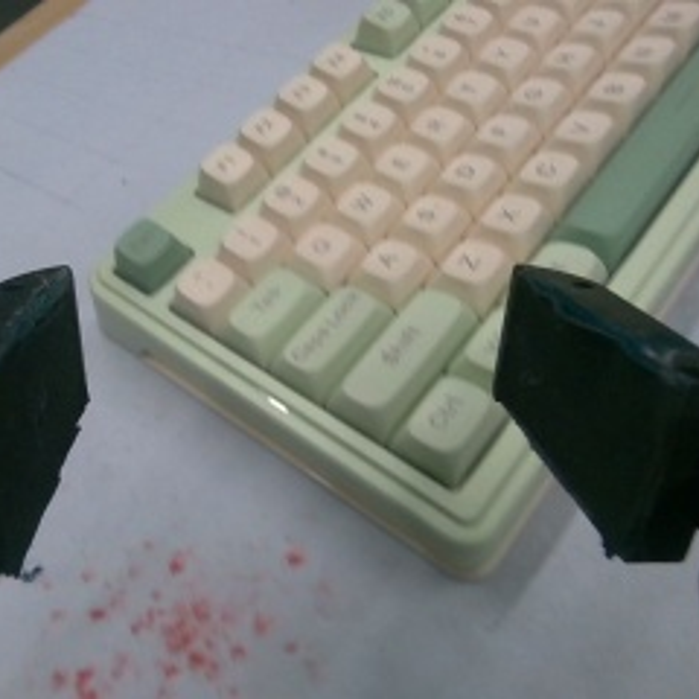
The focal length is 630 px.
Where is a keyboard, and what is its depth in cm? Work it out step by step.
Location: (496, 135)
Edge pixels: (310, 57), (671, 298)
Size in the image = √((671 - 310)² + (298 - 57)²) = 434 px
Actual size ≈ 13.6 cm
Distance from the camera = focal length · actual size / size in the image = 630 · 13.6 / 434 = 19.7 cm
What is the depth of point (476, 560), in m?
0.139
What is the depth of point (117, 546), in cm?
17.6
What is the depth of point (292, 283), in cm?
17.1
